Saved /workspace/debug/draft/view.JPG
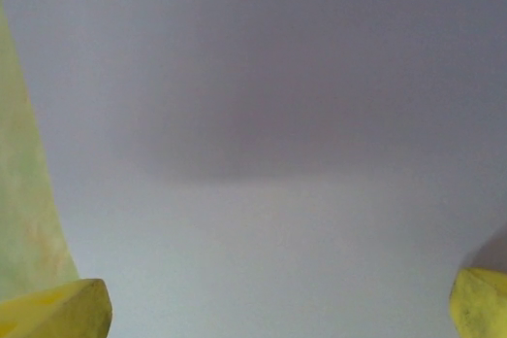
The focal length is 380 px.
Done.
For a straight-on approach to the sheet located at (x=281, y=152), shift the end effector 0.0 cm to the right and 2.5 cm up.
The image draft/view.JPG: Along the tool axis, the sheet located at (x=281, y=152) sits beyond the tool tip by 2.6 cm.
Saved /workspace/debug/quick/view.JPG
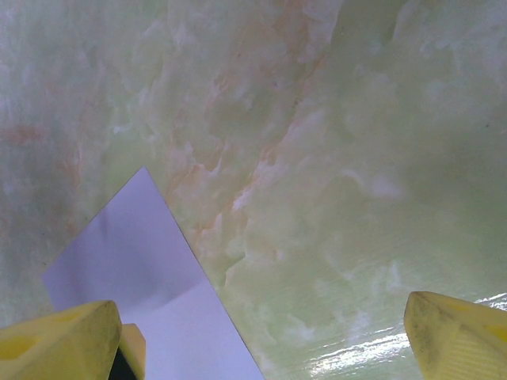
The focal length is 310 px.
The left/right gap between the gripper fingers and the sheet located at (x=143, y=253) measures 8.2 cm to the left.
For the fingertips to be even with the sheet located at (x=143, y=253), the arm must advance 11.3 cm.
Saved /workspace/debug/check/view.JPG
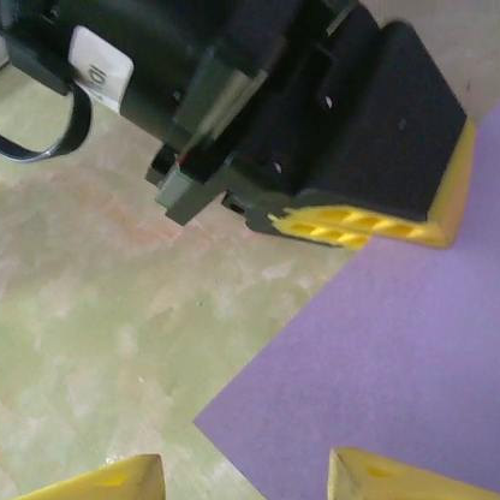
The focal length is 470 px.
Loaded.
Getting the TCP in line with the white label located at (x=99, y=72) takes 3.7 cm to the left and 7.3 cm up.
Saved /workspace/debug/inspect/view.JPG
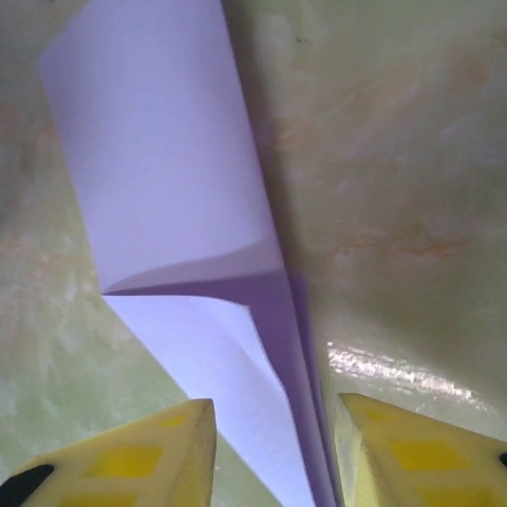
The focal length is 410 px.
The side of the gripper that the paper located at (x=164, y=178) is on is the left.
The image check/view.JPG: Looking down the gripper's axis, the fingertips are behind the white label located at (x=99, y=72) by 6.2 cm.
